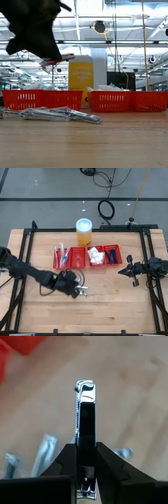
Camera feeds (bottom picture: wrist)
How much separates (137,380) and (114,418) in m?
0.092

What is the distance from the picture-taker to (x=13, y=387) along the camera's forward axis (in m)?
0.217

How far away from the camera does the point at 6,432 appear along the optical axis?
19.8 centimetres

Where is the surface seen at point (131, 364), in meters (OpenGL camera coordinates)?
(0.088, 0.103, -0.294)

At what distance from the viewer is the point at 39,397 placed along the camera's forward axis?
0.735ft

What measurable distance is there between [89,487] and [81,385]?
0.203 ft

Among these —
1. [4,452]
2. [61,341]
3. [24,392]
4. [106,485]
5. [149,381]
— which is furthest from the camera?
[149,381]

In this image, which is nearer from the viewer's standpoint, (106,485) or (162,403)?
(106,485)

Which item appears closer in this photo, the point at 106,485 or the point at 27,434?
the point at 106,485

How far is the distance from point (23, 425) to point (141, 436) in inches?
7.23

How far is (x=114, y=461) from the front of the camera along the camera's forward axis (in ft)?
0.250

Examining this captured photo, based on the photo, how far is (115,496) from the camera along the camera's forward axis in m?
0.063

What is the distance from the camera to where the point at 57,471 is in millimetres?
64

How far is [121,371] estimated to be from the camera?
0.925ft

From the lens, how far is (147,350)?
1.040 ft

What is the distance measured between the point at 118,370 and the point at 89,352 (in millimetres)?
61

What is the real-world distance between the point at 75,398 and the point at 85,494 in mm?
175

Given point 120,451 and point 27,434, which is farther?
point 120,451

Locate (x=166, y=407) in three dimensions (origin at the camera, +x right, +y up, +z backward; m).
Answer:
(0.148, 0.023, -0.290)

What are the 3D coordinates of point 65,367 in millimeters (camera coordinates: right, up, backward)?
(-31, 85, -251)

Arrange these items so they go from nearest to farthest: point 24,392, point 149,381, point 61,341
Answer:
point 24,392
point 61,341
point 149,381

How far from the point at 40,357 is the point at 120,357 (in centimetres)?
14.5

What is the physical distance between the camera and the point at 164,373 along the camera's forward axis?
313 mm
